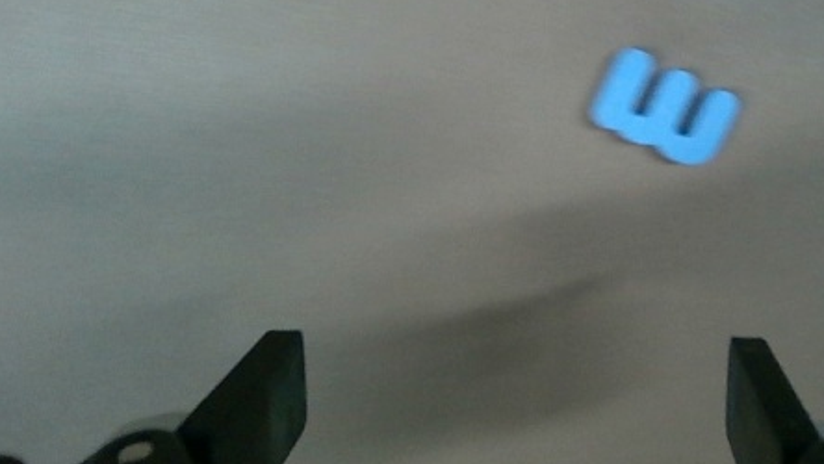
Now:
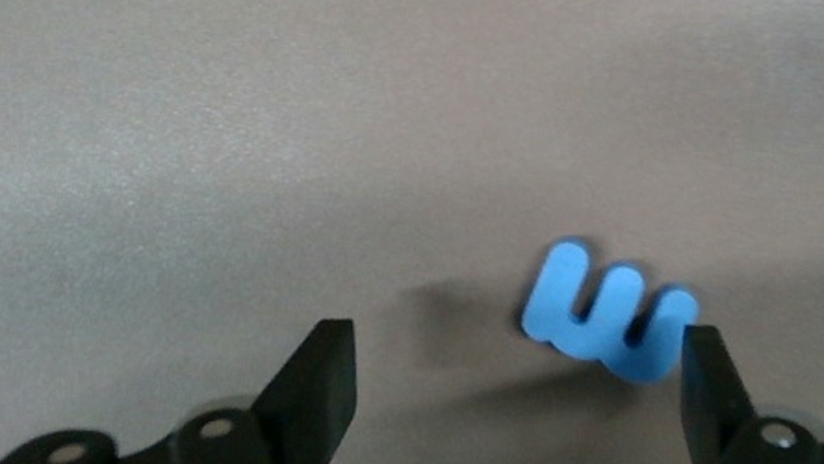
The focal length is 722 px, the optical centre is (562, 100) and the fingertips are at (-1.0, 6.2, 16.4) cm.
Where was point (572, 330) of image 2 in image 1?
[631, 120]
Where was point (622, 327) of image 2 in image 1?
[676, 119]
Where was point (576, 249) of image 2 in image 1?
[637, 53]
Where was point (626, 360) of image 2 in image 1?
[679, 145]
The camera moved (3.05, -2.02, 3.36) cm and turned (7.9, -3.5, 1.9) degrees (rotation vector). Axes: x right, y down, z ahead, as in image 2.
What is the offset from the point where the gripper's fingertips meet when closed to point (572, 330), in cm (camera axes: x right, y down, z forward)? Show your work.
In image 1: (631, 120)
Lens distortion: small
Corrected for the turn = (631, 120) rotated by (-7.9, 3.5, -1.9) degrees = (679, 218)
Shift in y = 218 − 330 = -112 px
Pixels from centre = 218 − 100 = 118 px
Depth = (focal length × move down − pixels from centre × move ahead) / shift = (722 × (-2.02) − 118 × 3.36) / (-112) = (-1458.44 − 396.48) / (-112) = -1854.92 / (-112) = 16.6 cm
Right of the camera = (x − centre x) × depth / focal length = (572 − 562) × 16.6 / 722 = 0.2 cm
Down from the camera = (y − centre y) × depth / focal length = (330 − 100) × 16.6 / 722 = 5.3 cm
Offset = (right, down, depth) − fingertips = (0.2, 5.3, 16.6) − (-1.0, 6.2, 16.4) = (1.2, -0.9, 0.2) cm
If I closed now, would that point be between the fingertips? yes
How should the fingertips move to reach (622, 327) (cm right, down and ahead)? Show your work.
In image 1: (676, 119)
Lens distortion: small
Corrected for the turn = (676, 119) rotated by (-7.9, 3.5, -1.9) degrees = (726, 216)
Shift in y = 216 − 327 = -111 px
Pixels from centre = 216 − 100 = 116 px
Depth = (focal length × move down − pixels from centre × move ahead) / shift = (722 × (-2.02) − 116 × 3.36) / (-111) = (-1458.44 − 389.76) / (-111) = -1848.2 / (-111) = 16.7 cm
Right of the camera = (x − centre x) × depth / focal length = (622 − 562) × 16.7 / 722 = 1.4 cm
Down from the camera = (y − centre y) × depth / focal length = (327 − 100) × 16.7 / 722 = 5.3 cm
Offset = (right, down, depth) − fingertips = (1.4, 5.3, 16.7) − (-1.0, 6.2, 16.4) = (2.4, -0.9, 0.3) cm
If I closed now, would that point be between the fingertips? maybe
